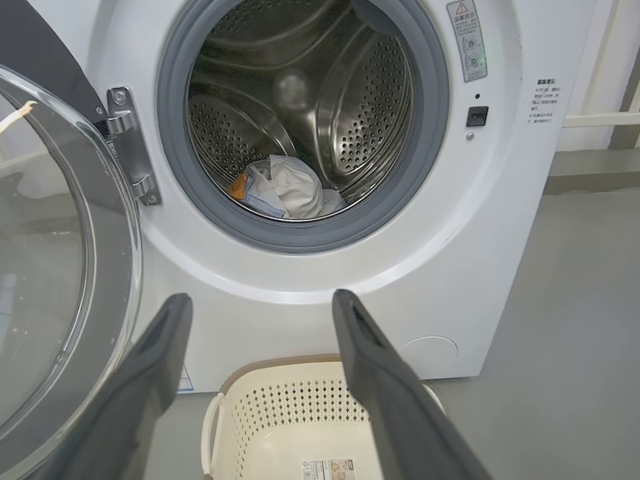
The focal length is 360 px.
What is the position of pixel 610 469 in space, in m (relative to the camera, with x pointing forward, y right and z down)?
(0.491, 0.381, 0.302)

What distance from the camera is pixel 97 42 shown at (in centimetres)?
29.8

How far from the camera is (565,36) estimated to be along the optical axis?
0.35m

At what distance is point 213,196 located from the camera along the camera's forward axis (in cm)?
40.8

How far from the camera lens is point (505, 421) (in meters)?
0.55

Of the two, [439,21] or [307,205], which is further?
[307,205]

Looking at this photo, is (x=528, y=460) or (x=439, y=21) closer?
(x=439, y=21)

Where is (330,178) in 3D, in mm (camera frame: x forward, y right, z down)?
(673, 20, -116)

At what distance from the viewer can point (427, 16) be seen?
0.34 m

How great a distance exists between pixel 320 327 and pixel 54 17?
1.529 ft

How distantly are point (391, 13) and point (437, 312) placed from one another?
0.38 metres

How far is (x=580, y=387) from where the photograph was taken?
599 mm

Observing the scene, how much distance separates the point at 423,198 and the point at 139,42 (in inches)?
13.93

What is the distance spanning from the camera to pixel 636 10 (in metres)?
1.01

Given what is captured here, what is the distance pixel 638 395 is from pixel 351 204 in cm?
54.2

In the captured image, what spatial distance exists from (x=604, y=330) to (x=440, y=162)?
0.54 meters

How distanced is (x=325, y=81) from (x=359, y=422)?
1.907 ft

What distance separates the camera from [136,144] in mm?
351

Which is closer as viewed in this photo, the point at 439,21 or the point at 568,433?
the point at 439,21

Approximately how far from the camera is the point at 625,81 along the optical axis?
3.652 feet

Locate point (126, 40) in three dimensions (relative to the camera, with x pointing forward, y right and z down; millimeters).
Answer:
(307, -182, -190)
